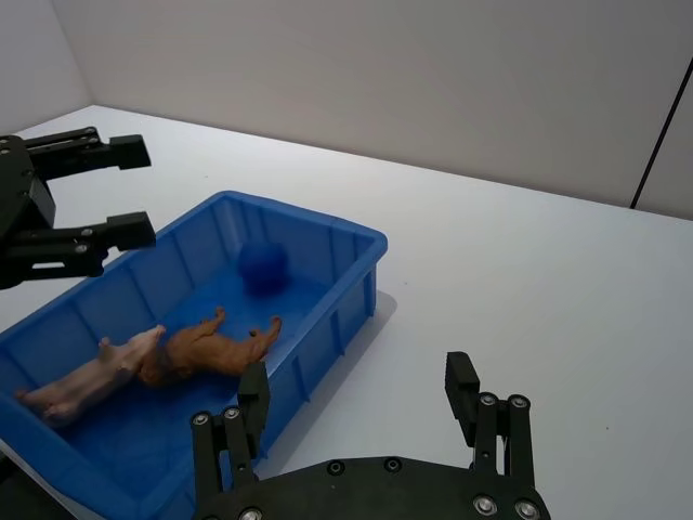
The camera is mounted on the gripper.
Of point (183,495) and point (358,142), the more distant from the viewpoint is point (358,142).
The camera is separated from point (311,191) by 53.0 centimeters.
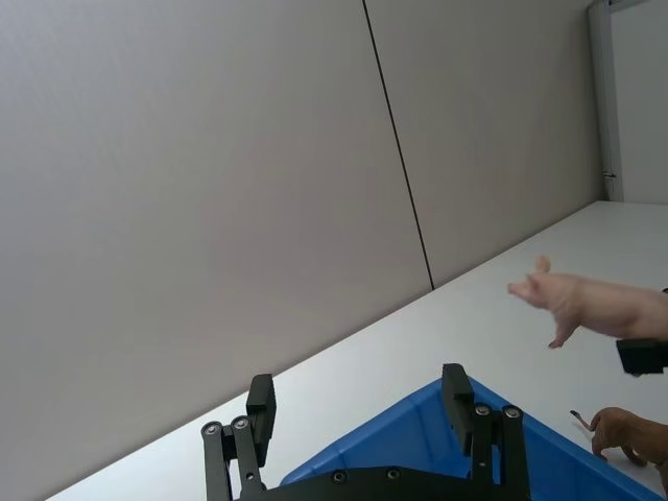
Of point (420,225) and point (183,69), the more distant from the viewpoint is point (420,225).
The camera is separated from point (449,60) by 60.3 centimeters.
